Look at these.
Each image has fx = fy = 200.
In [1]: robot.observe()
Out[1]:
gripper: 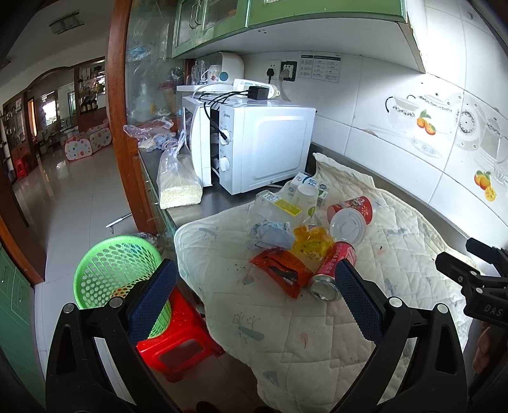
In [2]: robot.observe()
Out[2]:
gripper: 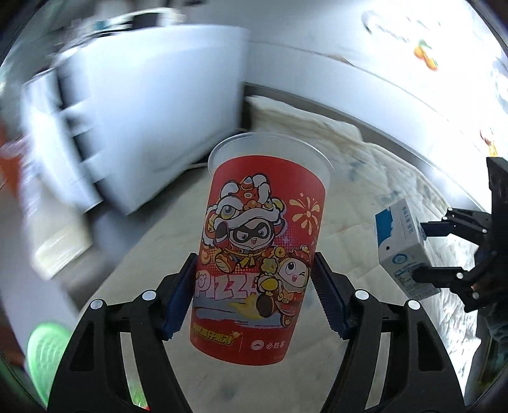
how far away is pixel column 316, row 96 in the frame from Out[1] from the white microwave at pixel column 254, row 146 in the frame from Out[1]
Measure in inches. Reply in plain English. Straight-line distance, the white microwave at pixel column 254, row 146 in the frame from Out[1] to pixel column 316, row 96 in the frame from Out[1]: 13.5 inches.
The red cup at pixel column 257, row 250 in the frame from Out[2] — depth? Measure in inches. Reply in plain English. Along the camera's viewing axis, the red cup at pixel column 257, row 250 in the frame from Out[2] is 3.4 inches out.
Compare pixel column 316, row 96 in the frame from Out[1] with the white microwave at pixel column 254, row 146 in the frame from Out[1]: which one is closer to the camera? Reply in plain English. Of pixel column 316, row 96 in the frame from Out[1] and the white microwave at pixel column 254, row 146 in the frame from Out[1], the shallower in depth is the white microwave at pixel column 254, row 146 in the frame from Out[1].
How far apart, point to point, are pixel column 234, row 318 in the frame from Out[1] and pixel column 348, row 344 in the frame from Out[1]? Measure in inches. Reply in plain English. The 3D distance between pixel column 234, row 318 in the frame from Out[1] and pixel column 348, row 344 in the frame from Out[1] comes to 7.6 inches.
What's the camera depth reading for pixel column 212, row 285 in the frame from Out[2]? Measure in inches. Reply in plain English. The distance from the camera to pixel column 212, row 285 in the frame from Out[2] is 3.3 inches.
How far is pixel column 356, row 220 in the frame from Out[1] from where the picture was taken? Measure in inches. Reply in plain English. Seen from the camera, pixel column 356, row 220 in the frame from Out[1] lies at a depth of 16.5 inches.
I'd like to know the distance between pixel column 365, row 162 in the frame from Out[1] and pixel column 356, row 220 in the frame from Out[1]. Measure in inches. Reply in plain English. distance from pixel column 365, row 162 in the frame from Out[1] to pixel column 356, row 220 in the frame from Out[1] is roughly 9.6 inches
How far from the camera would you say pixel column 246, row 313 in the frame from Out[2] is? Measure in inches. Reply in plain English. The photo places pixel column 246, row 313 in the frame from Out[2] at a depth of 3.0 inches.
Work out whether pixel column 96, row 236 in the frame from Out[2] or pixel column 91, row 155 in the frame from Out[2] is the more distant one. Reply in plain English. For pixel column 96, row 236 in the frame from Out[2] versus pixel column 91, row 155 in the frame from Out[2], the deeper object is pixel column 96, row 236 in the frame from Out[2].
